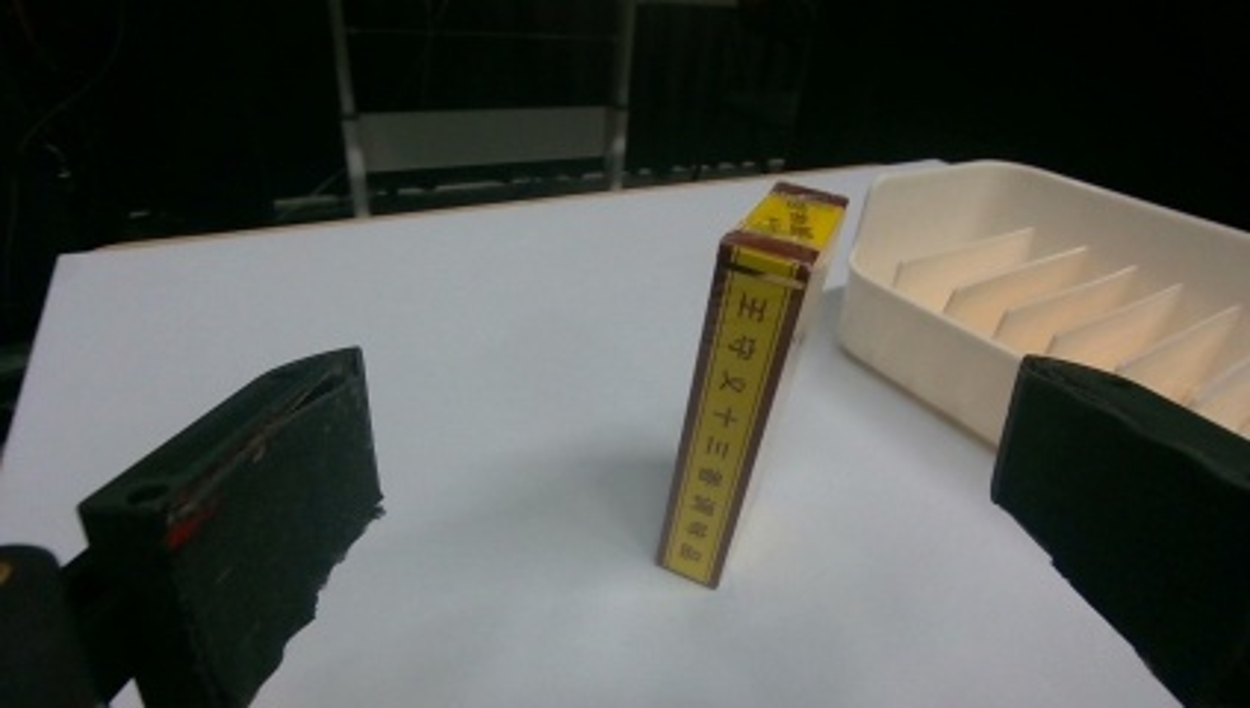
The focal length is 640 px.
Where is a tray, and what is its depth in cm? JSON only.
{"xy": [947, 346], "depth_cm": 28.8}
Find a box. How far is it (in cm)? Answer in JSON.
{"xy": [738, 387], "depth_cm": 17.4}
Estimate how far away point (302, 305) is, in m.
0.349
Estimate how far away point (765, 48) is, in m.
2.102
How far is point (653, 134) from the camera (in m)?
2.162
